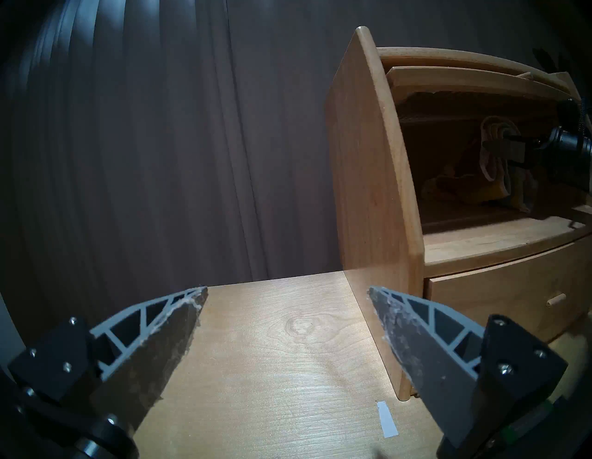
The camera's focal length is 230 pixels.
[request] Please estimate how far the towel at (449, 186) lies from the surface at (209, 283). (Unit: centimeters) Answer in a sentence.
[reply] The towel at (449, 186) and the surface at (209, 283) are 112.6 centimetres apart.
[request] Depth estimate for the towel at (449, 186), please. (Unit: centimeters) Answer in a sentence.
[reply] Measured from the camera, the towel at (449, 186) is 35.5 centimetres away.
[request] Tell me the distance from the viewpoint to the cabinet at (361, 161). (Unit: centimeters) Answer in a sentence.
[reply] The camera's distance to the cabinet at (361, 161) comes out to 26.6 centimetres.
[request] Judging from the image, how far is the surface at (267, 168) from the cabinet at (361, 161) (centimeters)? Answer in a sentence.
[reply] The cabinet at (361, 161) lies at a distance from the surface at (267, 168) of about 81.3 centimetres.
